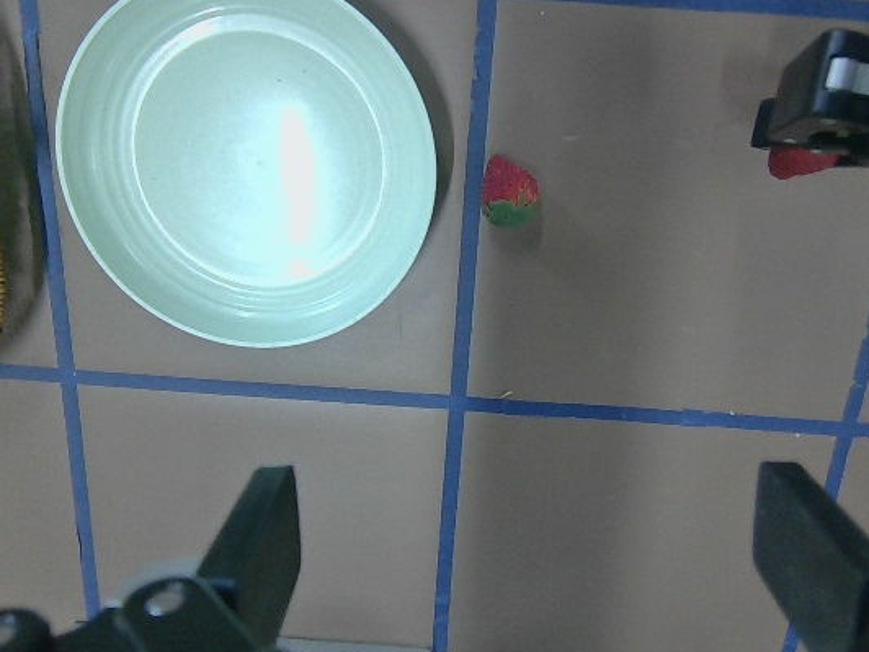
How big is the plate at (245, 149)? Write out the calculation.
Physical size ≈ 19.5 cm
Endpoints: (105, 15), (386, 296)
Size in pixels = √((386 - 105)² + (296 - 15)²) = 397 px
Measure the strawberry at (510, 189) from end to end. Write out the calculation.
Physical size ≈ 3.5 cm
Endpoints: (510, 160), (510, 226)
Size in pixels = 226 - 160 = 66 px
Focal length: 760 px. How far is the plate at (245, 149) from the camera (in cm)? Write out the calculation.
Distance = focal length × physical size / size in pixels = 760 × 19.5 / 397 = 37.3 cm
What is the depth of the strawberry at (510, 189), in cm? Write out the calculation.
Distance = focal length × physical size / size in pixels = 760 × 3.5 / 66 = 40.3 cm
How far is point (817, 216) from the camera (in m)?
0.42
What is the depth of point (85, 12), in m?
0.39
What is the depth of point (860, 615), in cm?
10.6
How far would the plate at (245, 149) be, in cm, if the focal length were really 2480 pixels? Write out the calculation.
Distance = focal length × physical size / size in pixels = 2480 × 19.5 / 397 = 121.8 cm
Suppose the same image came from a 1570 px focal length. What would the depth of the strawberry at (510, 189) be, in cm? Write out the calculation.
Distance = focal length × physical size / size in pixels = 1570 × 3.5 / 66 = 83.3 cm
